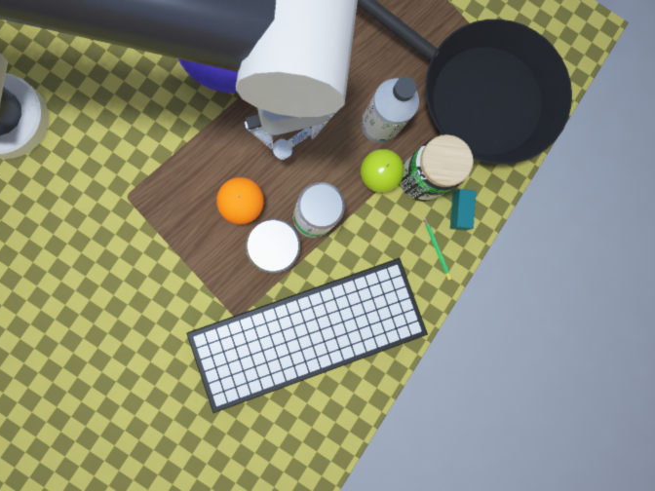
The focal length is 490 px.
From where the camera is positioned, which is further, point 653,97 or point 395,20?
point 653,97

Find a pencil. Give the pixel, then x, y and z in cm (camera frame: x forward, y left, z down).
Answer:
(438, 249), at (81.1, -17.8, 0.8)

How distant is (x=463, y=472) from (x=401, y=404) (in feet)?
0.912

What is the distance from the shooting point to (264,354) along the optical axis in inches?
29.71

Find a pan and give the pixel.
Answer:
(491, 86)

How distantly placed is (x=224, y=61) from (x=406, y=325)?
0.512 meters

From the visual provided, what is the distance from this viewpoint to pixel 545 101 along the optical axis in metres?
0.853

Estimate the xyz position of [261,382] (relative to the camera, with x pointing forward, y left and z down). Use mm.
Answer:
(748, 102, 211)

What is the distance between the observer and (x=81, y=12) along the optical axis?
1.186ft

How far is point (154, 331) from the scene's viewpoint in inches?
29.52

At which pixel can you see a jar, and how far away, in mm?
(437, 168), 703 mm

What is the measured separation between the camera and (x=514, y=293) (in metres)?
1.606

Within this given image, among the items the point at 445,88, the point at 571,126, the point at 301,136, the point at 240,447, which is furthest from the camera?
the point at 571,126

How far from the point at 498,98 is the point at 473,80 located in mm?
53

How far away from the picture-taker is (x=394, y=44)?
2.753 feet

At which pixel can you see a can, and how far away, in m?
(272,245), 0.749 m

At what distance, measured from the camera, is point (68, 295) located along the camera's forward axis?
73.8 centimetres

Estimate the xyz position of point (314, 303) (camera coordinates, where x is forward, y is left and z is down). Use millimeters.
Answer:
(768, 22, 91)

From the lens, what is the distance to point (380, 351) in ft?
2.552

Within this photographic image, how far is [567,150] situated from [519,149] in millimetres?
968

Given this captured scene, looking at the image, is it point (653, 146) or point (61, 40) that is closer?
point (61, 40)
